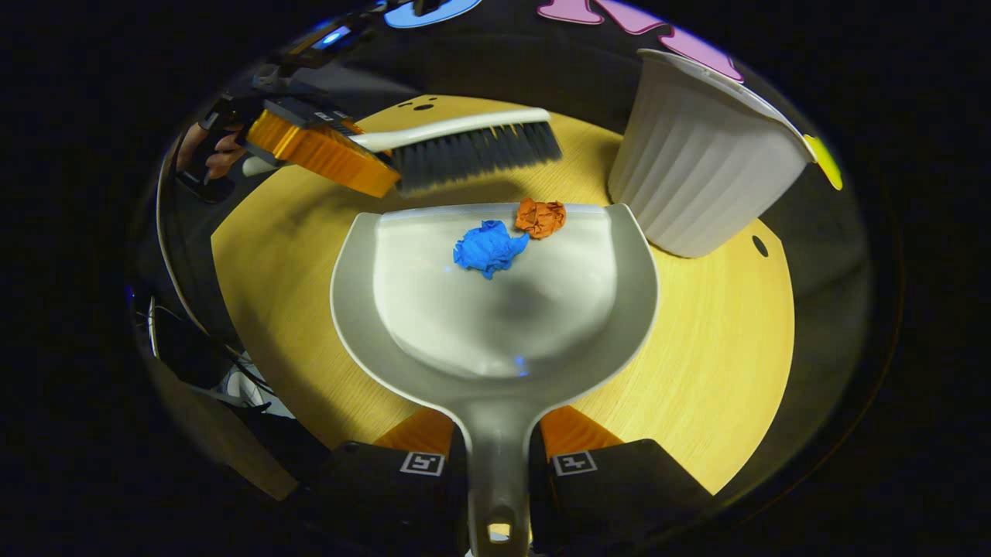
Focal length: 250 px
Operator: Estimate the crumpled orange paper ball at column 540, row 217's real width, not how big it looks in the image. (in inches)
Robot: 1.5 inches
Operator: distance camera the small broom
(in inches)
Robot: 5.9 inches
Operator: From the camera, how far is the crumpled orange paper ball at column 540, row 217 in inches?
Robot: 6.9 inches
